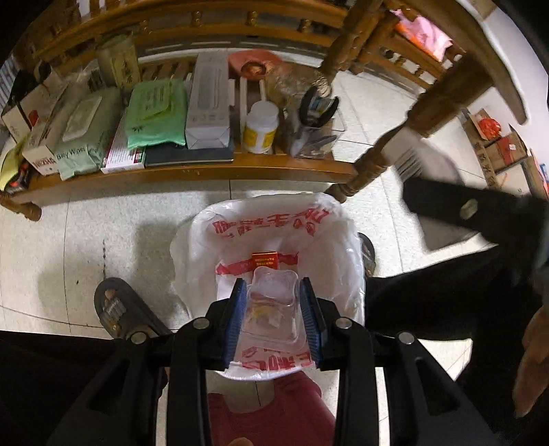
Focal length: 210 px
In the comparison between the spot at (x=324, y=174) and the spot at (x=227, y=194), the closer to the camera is the spot at (x=324, y=174).
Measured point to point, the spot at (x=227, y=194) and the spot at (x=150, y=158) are 23.3 centimeters apart.
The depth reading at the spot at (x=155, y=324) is 36.0 centimeters.
